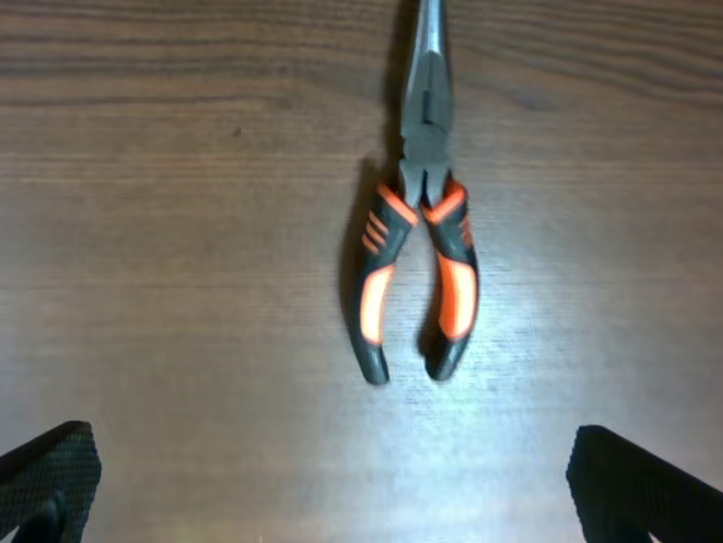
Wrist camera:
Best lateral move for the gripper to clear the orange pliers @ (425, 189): left.
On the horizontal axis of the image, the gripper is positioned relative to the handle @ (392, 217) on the left.
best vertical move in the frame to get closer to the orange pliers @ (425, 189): up
